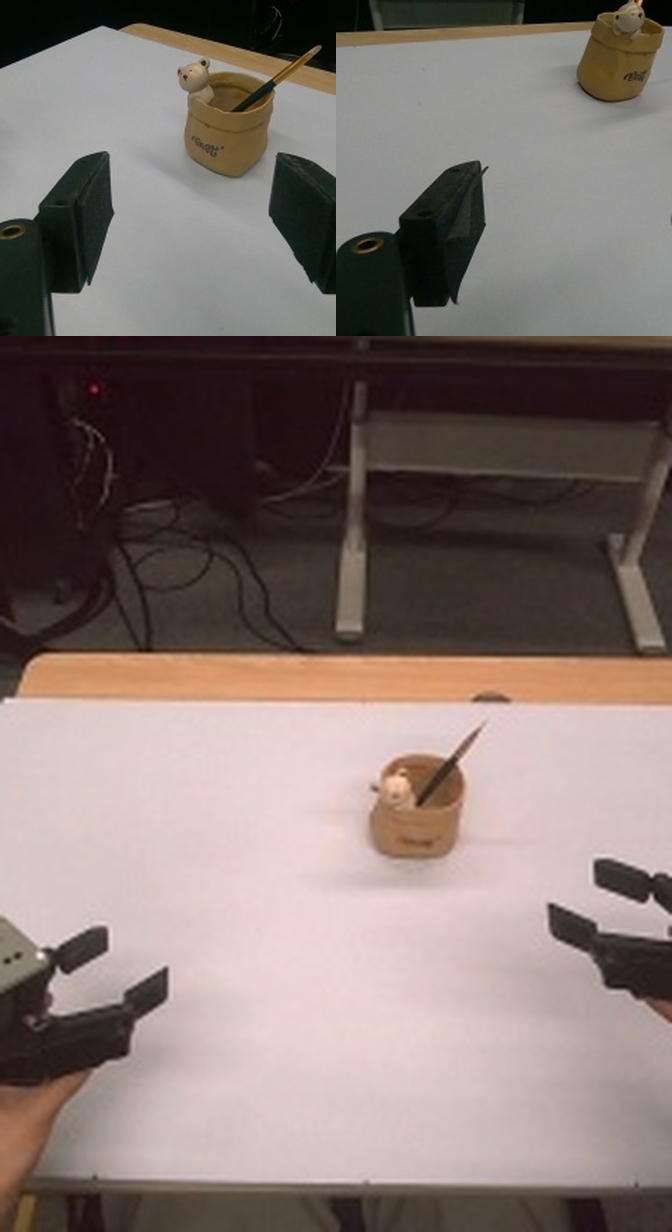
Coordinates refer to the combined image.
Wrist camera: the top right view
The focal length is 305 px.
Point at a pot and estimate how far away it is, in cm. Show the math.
Position in the image: (619, 58)
Edges: (589, 38), (652, 62)
Apparent size = √((652 − 589)² + (62 − 38)²) = 67 px
Physical size ≈ 7.5 cm
Depth = focal length × physical size / apparent size = 305 × 7.5 / 67 = 34.1 cm
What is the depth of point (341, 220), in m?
0.19
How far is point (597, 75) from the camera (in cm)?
34.0
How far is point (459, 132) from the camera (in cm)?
27.3
